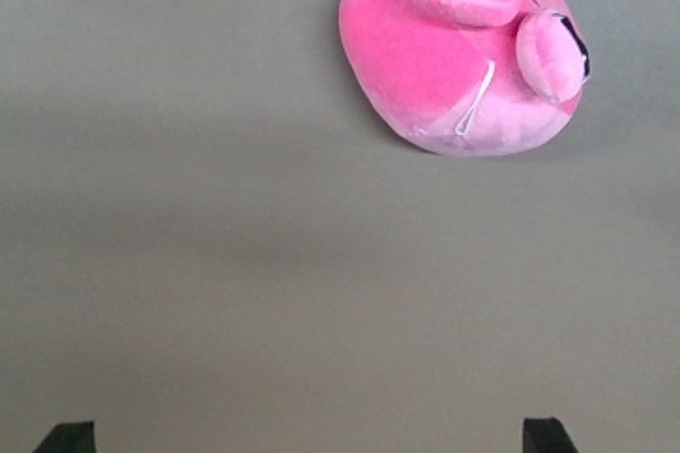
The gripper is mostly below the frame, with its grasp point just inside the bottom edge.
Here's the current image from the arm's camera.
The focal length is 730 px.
<question>how far are the fingertips from the pink toy at (463, 47)? Report lengths in millimeters.</question>
<answer>331 millimetres</answer>
